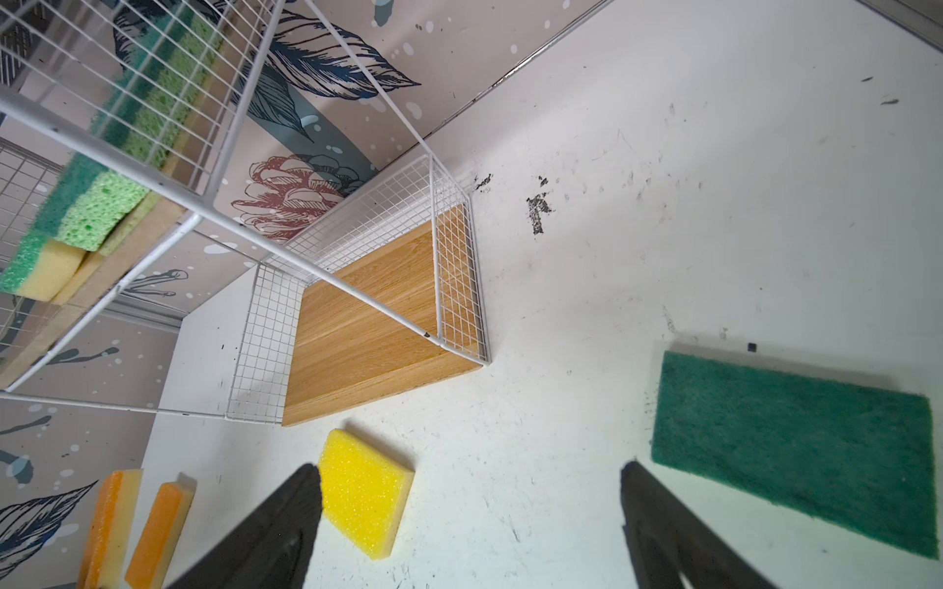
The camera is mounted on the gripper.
Does the gripper undershoot the green sponge @ (796, 454) with its fingertips when it advances 10 centimeters in its pointing direction? Answer yes or no.
no
i need to know: does the green sponge @ (796, 454) go farther from the camera or closer to the camera when it's moved to the yellow sponge @ (365, 492)?
farther
Toward which side of the frame must the yellow sponge @ (365, 492) be moved to get to the green sponge @ (796, 454)? Say left or right.
right
